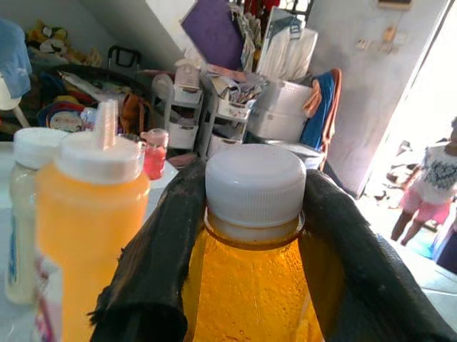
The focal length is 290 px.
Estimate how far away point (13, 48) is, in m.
1.290
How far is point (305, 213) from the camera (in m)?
0.082
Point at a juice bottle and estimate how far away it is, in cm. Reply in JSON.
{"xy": [93, 192], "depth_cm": 12.8}
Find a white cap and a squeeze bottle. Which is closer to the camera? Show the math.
White cap: pixel (97, 157), depth ≈ 12.5 cm
Squeeze bottle: pixel (36, 144), depth ≈ 18.7 cm
Depths: 12.5 < 18.7
Answer: white cap
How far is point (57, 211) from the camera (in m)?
0.132
